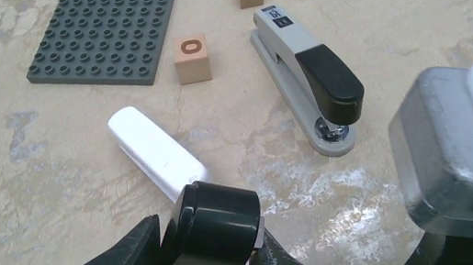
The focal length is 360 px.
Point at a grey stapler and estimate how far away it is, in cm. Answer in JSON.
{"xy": [309, 73], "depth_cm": 26.1}
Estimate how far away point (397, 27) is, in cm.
34.2
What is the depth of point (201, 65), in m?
0.317
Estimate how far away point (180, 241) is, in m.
0.115
